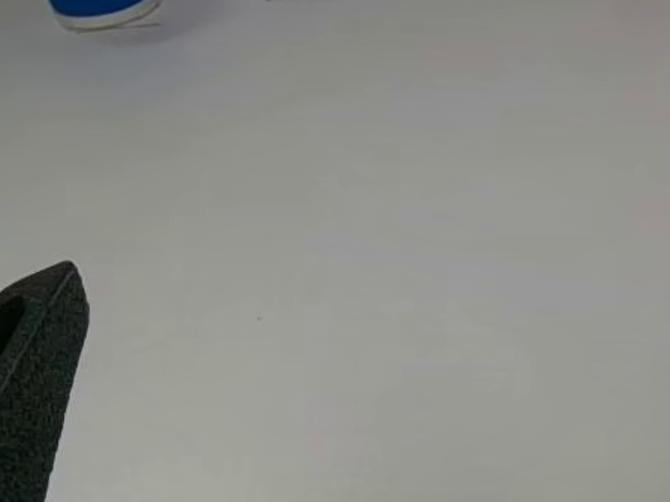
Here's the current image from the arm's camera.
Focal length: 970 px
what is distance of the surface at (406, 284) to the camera 336 mm.
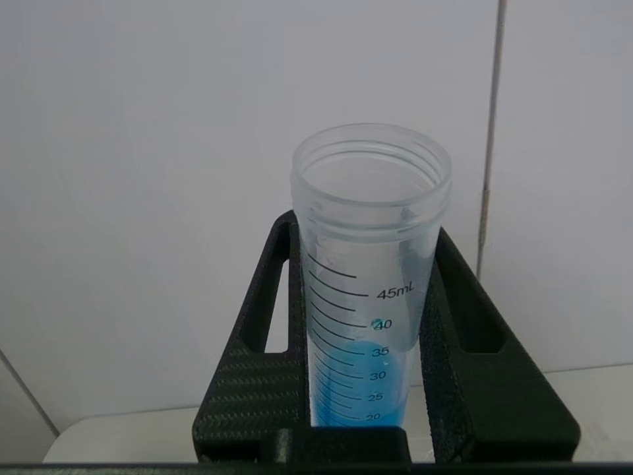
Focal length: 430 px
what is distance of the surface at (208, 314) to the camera 381 mm.
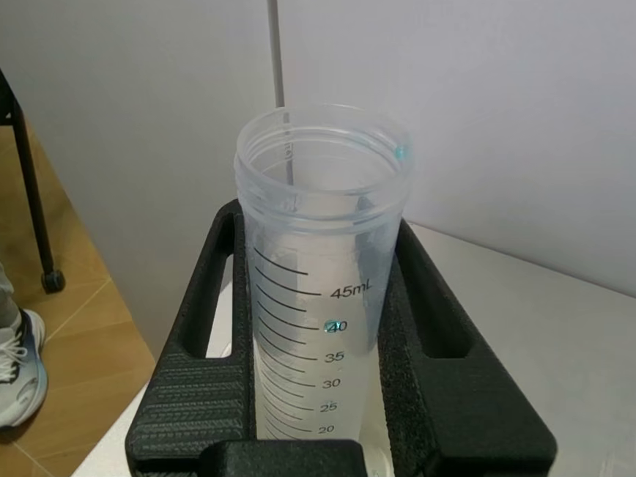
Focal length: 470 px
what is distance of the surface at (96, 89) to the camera 468 mm.
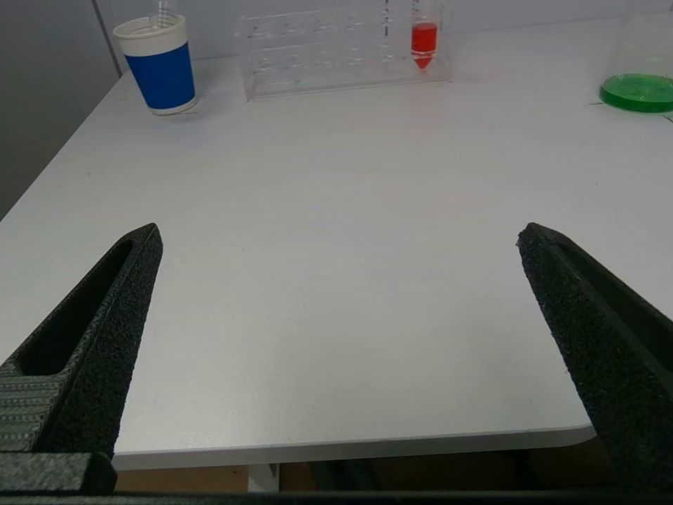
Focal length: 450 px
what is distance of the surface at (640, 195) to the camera 351 mm.
